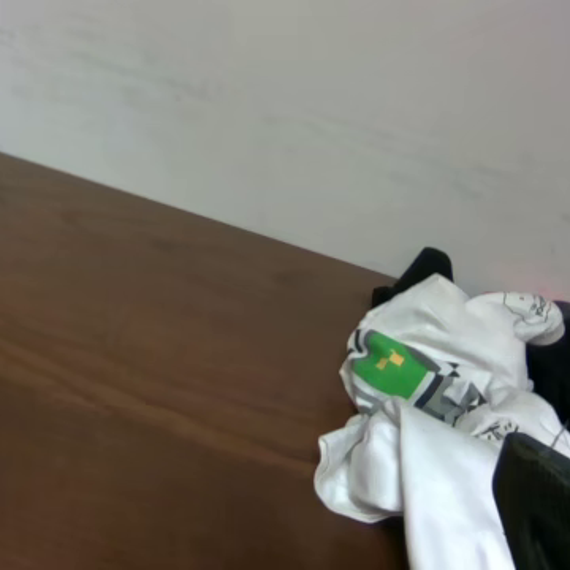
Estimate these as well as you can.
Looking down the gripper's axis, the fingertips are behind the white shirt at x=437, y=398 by 215 mm.
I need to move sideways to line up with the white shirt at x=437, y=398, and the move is 132 mm to the right.
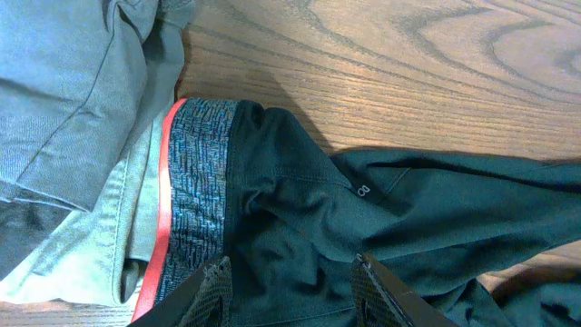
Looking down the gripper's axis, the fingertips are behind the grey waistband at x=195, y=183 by 93 mm.
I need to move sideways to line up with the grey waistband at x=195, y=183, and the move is 61 mm to the left.
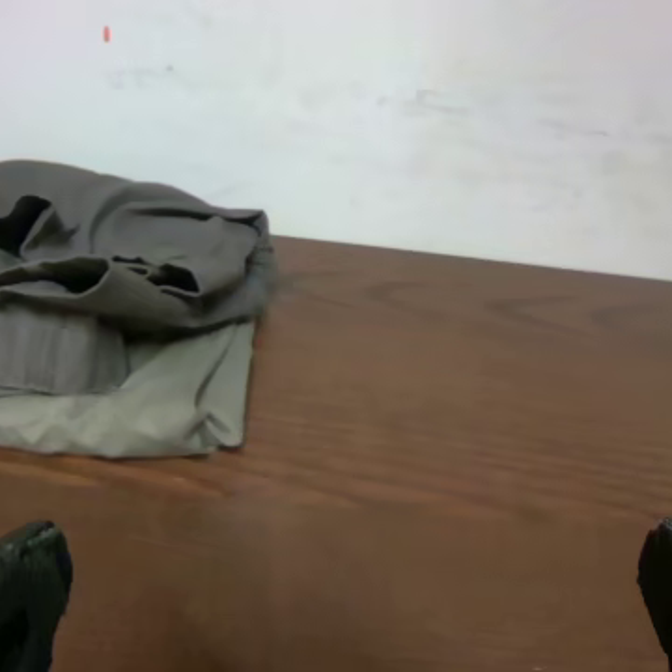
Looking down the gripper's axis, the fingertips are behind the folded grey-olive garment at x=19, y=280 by 227 mm.
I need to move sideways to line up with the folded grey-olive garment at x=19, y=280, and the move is 179 mm to the left.
